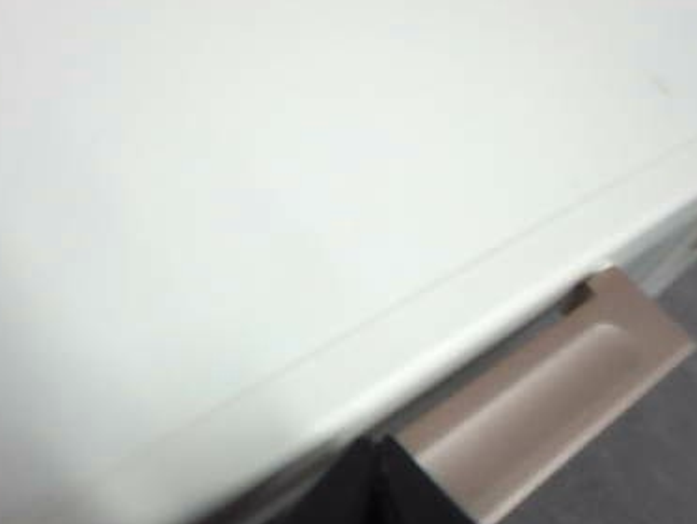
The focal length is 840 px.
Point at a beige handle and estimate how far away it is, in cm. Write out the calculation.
Position in the image: (554, 390)
Opposite edges: (511, 351), (588, 441)
Size in pixels = √((588 - 511)² + (441 - 351)²) = 118 px
Actual size ≈ 2.2 cm
Depth = focal length × actual size / size in pixels = 840 × 2.2 / 118 = 15.7 cm
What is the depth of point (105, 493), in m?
0.120
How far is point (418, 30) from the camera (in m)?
0.196
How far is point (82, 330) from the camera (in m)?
0.132
